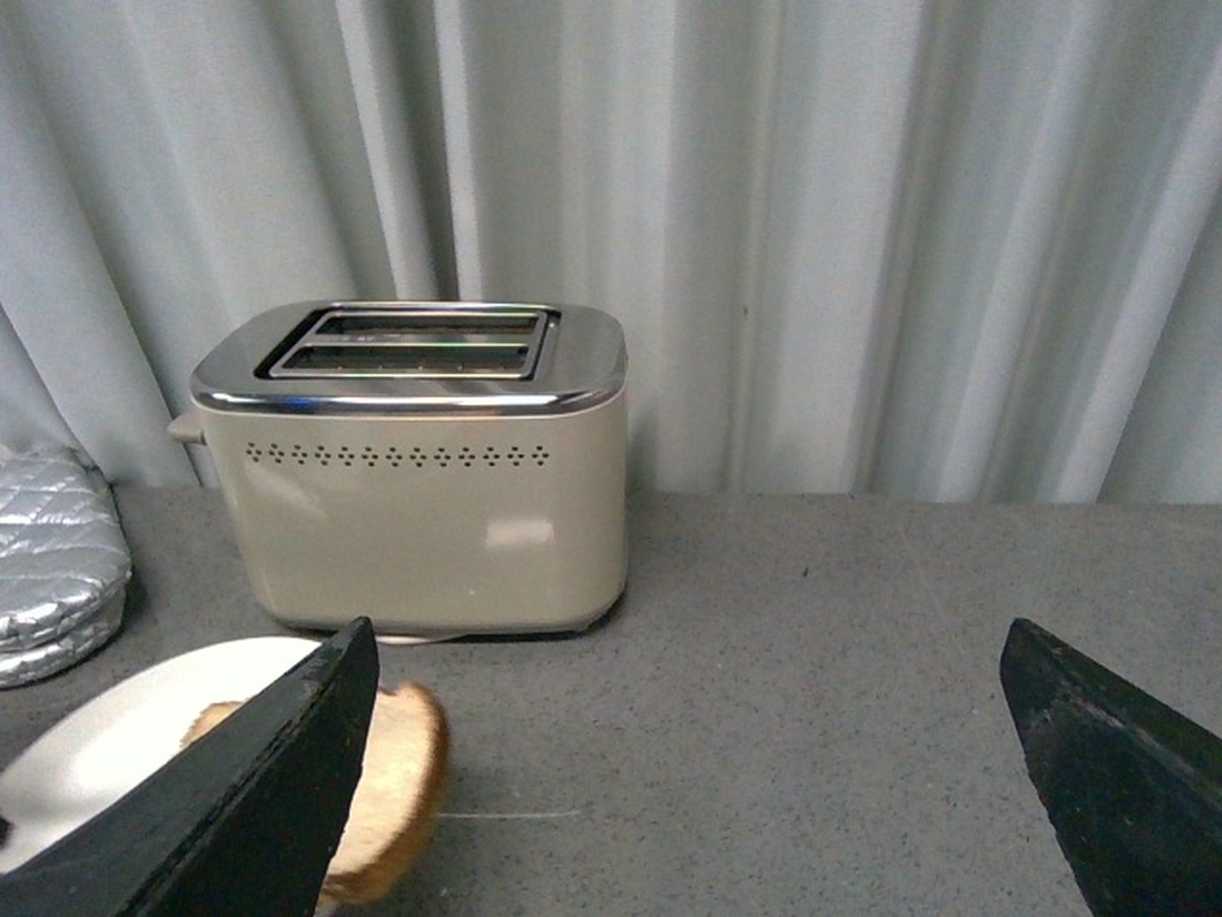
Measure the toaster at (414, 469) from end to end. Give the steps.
Actual size ≈ 23.6 cm
Edges: (216, 469), (625, 469)
Apparent size = 625 - 216 = 409 px
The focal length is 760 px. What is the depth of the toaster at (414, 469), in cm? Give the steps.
Distance = focal length · actual size / apparent size = 760 · 23.6 / 409 = 43.9 cm
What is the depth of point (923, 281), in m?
0.60
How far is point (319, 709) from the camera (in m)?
0.08
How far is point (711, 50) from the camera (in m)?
0.51
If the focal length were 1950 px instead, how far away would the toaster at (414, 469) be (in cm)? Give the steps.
Distance = focal length · actual size / apparent size = 1950 · 23.6 / 409 = 112.5 cm
